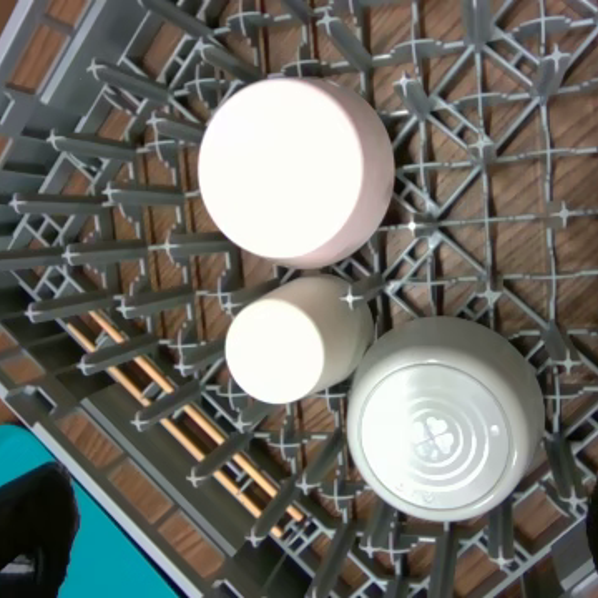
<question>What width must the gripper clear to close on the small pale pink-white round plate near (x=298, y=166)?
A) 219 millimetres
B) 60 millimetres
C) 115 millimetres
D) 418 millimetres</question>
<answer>C)</answer>
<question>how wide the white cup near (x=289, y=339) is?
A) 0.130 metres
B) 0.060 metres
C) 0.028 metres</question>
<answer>B)</answer>
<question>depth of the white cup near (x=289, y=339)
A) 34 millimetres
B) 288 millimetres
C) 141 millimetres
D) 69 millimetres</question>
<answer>B)</answer>
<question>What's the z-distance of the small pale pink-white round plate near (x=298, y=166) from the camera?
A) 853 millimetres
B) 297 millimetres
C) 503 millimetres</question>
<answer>B)</answer>
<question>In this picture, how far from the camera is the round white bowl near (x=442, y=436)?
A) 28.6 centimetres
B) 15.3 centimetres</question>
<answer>A)</answer>
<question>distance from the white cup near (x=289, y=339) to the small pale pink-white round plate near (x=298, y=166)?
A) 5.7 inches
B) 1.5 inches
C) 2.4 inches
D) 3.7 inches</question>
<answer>D)</answer>
